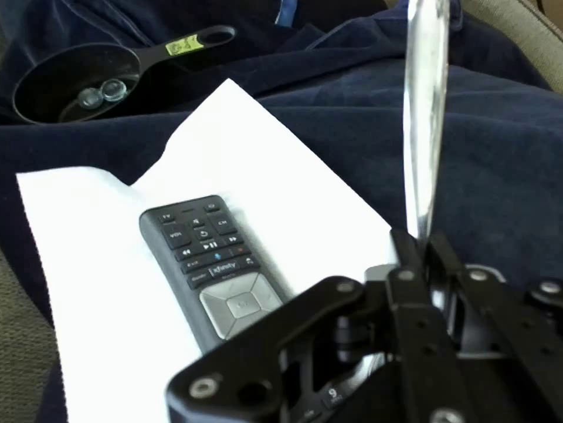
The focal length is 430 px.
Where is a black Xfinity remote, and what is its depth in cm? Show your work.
Position in the image: (225, 288)
Opposite edges: (170, 284), (249, 243)
Size in the image = sqrt((249 - 170)^2 + (284 - 243)^2) = 89 px
Physical size: about 4.6 cm
Depth = focal length * physical size / size in the image = 430 * 4.6 / 89 = 22.2 cm
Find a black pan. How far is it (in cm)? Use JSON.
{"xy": [77, 86], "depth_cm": 34.9}
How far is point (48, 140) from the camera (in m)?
0.29
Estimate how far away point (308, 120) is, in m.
0.27
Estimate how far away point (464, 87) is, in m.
0.36
